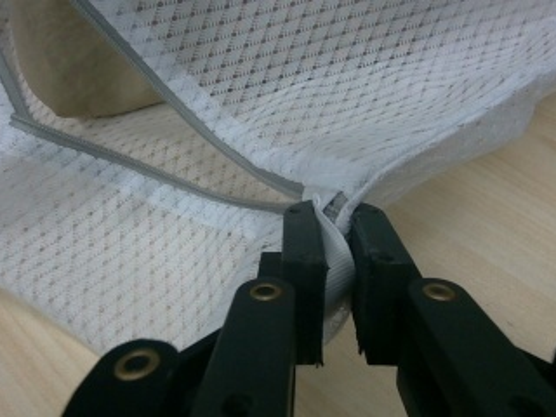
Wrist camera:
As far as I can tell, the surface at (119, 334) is 14.7 cm from the camera.
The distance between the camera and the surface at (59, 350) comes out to 15.5 cm.
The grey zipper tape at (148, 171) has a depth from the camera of 17.9 cm.
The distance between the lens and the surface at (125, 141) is 18.8 cm.
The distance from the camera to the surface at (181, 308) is 15.2 cm.
